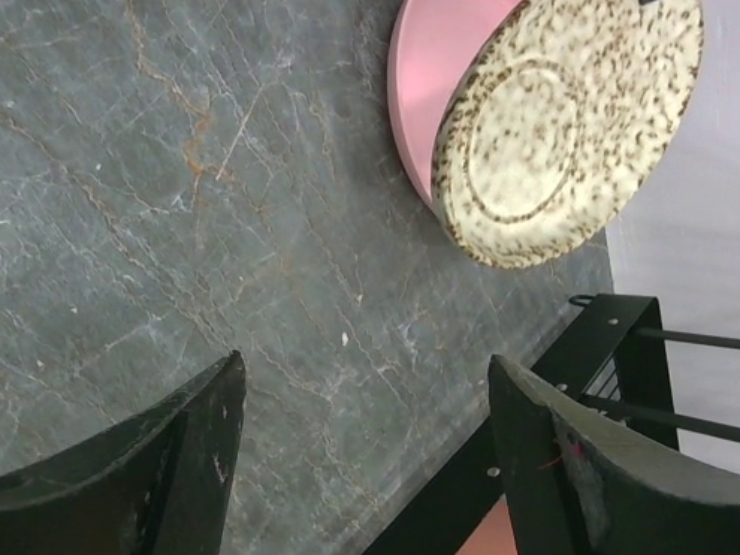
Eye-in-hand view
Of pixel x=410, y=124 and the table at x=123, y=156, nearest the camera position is the table at x=123, y=156.
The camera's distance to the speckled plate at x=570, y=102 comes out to 25 centimeters.
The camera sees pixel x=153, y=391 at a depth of 28 centimeters.
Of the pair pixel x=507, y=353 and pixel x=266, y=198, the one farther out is pixel x=507, y=353.
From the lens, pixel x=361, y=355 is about 37 centimeters away.
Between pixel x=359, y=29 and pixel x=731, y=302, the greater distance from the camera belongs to pixel x=731, y=302.
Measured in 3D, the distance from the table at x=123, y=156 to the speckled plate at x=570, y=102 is 20 centimeters.
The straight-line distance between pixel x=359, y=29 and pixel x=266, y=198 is 13 centimeters.
